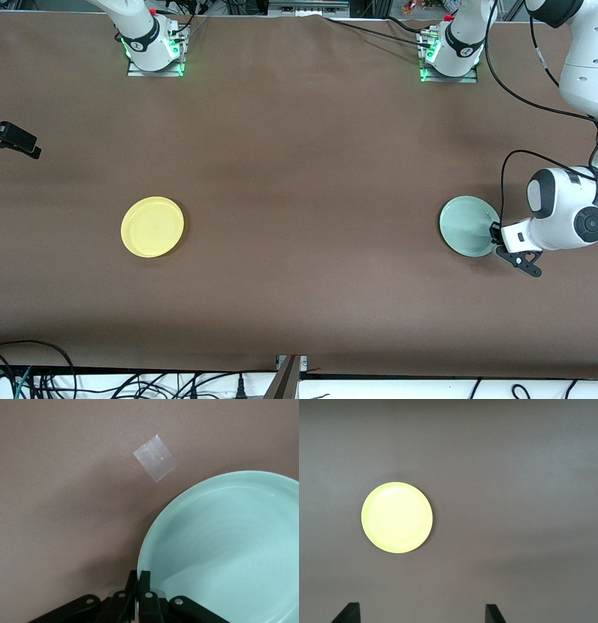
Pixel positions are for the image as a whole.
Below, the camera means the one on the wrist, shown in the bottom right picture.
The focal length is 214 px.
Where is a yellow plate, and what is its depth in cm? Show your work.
Position in the image: (397, 516)
Edges: (361, 517), (433, 517)
Size in pixels = 433 − 361 = 72 px
Physical size ≈ 18.7 cm
Depth = focal length × physical size / size in pixels = 214 × 18.7 / 72 = 55.6 cm
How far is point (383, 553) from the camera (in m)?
0.58
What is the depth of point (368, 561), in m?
0.59
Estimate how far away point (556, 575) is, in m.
0.59
